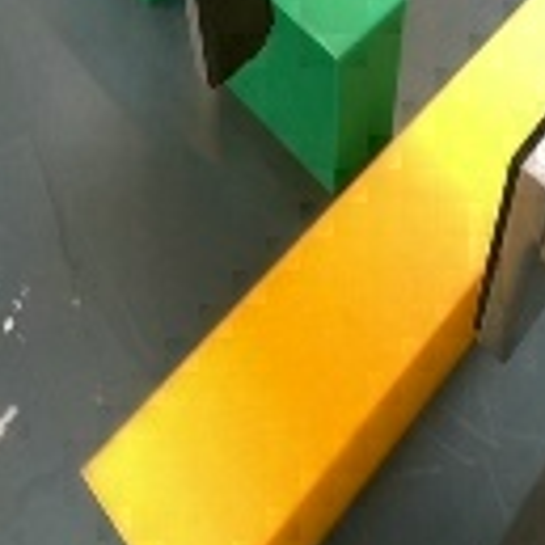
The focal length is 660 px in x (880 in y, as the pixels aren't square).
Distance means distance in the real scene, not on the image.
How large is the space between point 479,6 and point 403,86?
4.6cm

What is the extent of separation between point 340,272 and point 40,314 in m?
0.098

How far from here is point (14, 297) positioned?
0.209m

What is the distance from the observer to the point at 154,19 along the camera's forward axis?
261mm

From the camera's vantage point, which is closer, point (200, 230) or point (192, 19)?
point (192, 19)

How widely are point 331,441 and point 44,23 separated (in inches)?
7.26

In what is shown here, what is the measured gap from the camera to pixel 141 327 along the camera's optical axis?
202 mm

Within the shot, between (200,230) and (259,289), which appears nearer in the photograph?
(259,289)

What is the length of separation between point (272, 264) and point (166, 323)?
3.5 cm

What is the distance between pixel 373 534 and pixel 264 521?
45mm

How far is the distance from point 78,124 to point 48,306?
5.6 cm

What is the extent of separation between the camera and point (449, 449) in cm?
17.9

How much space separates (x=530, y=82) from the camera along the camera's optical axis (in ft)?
0.611

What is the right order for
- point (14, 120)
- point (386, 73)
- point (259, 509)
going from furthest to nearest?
point (14, 120) → point (386, 73) → point (259, 509)

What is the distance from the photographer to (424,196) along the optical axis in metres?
0.171

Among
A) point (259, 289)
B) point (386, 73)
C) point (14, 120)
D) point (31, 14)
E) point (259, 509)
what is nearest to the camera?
point (259, 509)

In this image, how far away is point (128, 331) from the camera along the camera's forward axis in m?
0.202

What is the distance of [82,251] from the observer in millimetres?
215

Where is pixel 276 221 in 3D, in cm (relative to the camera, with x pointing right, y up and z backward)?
(0.2, 1.2, -21.6)

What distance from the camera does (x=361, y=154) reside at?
0.714ft

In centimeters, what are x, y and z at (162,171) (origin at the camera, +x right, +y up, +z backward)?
(-3.7, 2.6, -22.8)

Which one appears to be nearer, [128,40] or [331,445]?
[331,445]

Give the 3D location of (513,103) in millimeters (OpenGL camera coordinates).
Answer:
(68, 36, -183)
